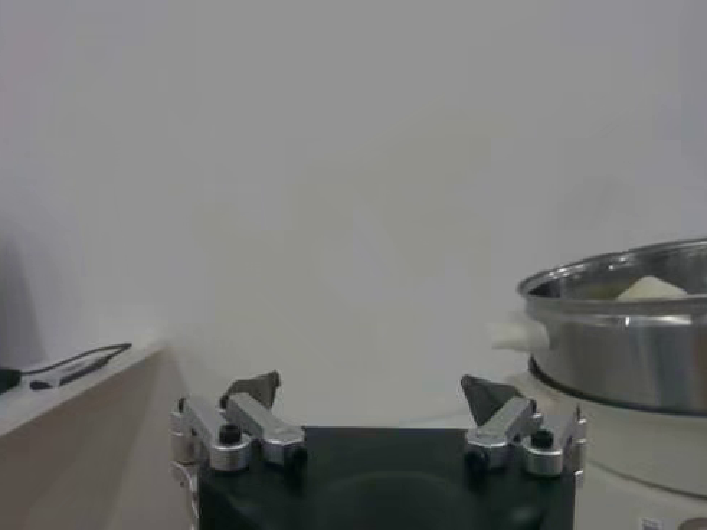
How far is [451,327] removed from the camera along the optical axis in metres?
0.688

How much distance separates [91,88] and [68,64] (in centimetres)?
5.4

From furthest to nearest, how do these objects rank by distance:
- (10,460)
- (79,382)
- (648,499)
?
1. (10,460)
2. (79,382)
3. (648,499)

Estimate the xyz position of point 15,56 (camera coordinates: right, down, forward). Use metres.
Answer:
(-0.531, -0.326, 0.742)

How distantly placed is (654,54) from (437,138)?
1.049 feet

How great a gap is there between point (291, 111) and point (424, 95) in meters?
0.193

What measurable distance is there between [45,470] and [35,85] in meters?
0.610

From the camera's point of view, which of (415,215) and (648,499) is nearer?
(648,499)

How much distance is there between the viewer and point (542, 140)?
67.2cm

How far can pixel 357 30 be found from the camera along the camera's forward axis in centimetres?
68.9

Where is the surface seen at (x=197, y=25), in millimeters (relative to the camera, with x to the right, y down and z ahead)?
(-232, -357, 711)

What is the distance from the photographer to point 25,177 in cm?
74.5

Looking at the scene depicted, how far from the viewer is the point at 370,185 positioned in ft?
2.271

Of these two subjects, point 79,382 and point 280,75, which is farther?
point 280,75

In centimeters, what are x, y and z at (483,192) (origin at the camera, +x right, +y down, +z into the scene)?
(18.5, -10.3, 68.0)

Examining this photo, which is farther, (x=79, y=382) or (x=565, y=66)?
(x=565, y=66)

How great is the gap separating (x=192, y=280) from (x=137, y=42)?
1.213 feet

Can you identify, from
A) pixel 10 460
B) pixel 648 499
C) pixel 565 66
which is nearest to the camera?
pixel 648 499

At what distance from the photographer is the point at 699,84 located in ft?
2.174

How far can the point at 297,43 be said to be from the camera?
0.697 metres

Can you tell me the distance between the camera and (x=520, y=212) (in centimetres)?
67.7

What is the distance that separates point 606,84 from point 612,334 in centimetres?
50.0

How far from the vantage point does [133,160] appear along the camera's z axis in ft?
2.382
